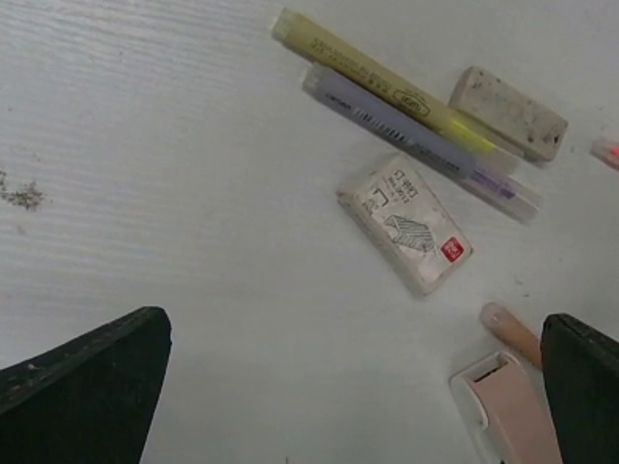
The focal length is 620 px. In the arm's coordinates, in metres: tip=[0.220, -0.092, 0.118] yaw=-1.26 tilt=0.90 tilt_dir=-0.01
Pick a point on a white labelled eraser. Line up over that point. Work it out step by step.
White labelled eraser: at (389, 199)
Going straight down, the gripper lands at: (264, 283)
Gap right in the image ≈ 0.047 m
Gap up in the image ≈ 0.034 m
Image right, in the arm's axes = (cos(yaw), sin(yaw)) = (cos(-1.26), sin(-1.26)) = (0.306, -0.952)
Image up, in the arm's axes = (-sin(yaw), cos(yaw)) = (0.952, 0.306)
Move = gap right × image right + gap up × image up = 0.047 × (0.306, -0.952) + 0.034 × (0.952, 0.306) = (0.047, -0.034) m
Target = tip + move = (0.220, -0.092) + (0.047, -0.034) = (0.267, -0.126) m
Distance to move = √(0.047² + (-0.034)²) = 0.058 m
Lined up already (within 0.02 m)? 0.058 ≥ 0.02, so no
